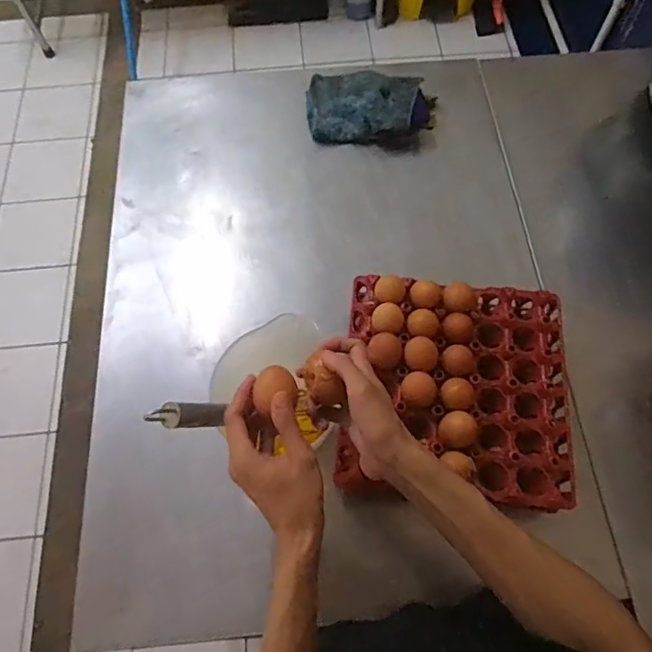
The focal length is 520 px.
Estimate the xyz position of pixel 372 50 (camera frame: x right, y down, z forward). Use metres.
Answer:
(0.208, -1.238, 2.323)

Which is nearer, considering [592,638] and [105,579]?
[592,638]

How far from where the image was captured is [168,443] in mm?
688

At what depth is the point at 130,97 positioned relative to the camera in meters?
1.003

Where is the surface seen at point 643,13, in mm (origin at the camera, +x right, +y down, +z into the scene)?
(1058, -1040, 1723)

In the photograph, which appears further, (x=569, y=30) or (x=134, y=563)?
(x=569, y=30)

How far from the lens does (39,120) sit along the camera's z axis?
2.177 metres

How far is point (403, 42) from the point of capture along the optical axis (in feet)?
7.582

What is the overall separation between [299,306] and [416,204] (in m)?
0.276

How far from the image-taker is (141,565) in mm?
672

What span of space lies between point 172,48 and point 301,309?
2.048 m

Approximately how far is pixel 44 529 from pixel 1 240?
3.499ft

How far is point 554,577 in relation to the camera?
42.5cm

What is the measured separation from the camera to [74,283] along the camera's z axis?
180.4 cm

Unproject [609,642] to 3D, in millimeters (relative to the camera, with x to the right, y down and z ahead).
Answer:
(217, 243, 397)

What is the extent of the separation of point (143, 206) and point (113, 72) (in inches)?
63.40

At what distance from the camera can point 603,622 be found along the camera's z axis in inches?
15.87

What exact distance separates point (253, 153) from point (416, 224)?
332 mm

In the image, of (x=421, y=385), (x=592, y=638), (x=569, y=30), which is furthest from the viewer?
(x=569, y=30)

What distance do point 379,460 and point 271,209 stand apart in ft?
1.859

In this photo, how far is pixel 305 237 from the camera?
888 millimetres

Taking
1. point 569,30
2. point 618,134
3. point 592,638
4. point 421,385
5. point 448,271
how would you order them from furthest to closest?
point 569,30 → point 618,134 → point 448,271 → point 421,385 → point 592,638

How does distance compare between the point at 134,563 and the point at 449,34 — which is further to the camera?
the point at 449,34
